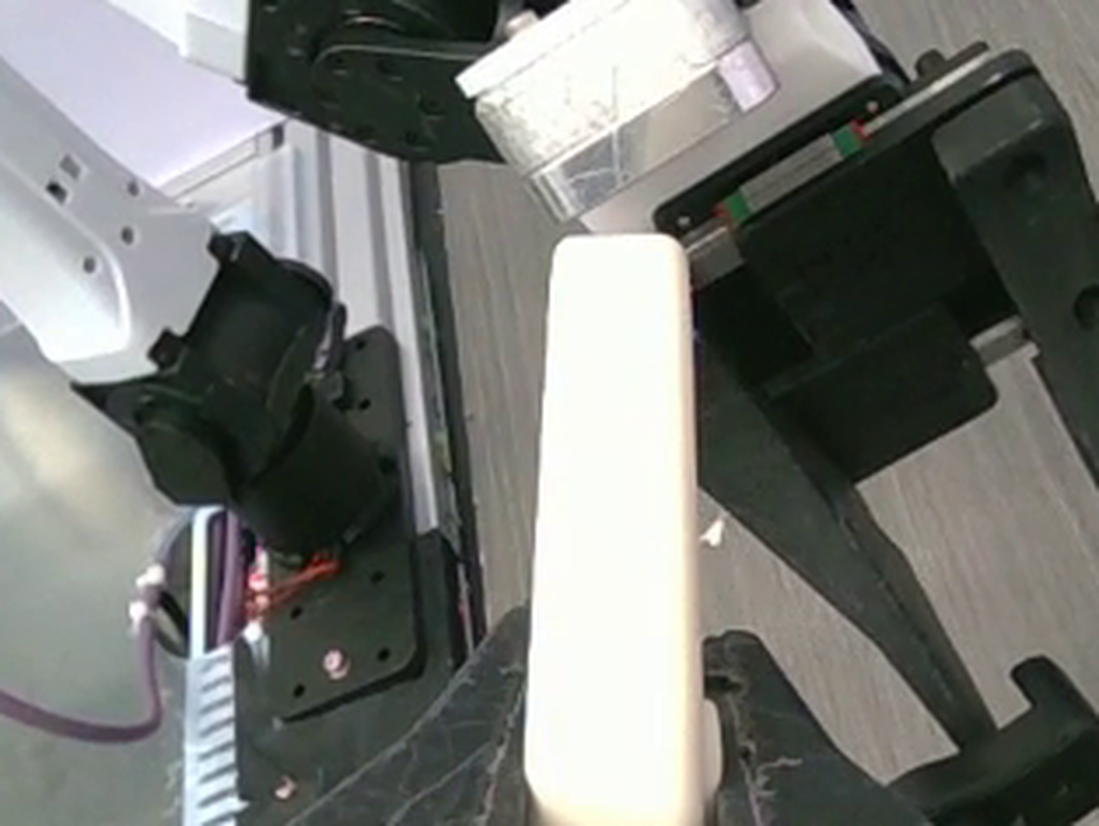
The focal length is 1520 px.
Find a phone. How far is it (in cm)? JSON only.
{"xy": [614, 579], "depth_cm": 10.9}
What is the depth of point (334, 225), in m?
0.803
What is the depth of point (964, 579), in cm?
52.6
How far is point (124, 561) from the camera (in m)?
0.722
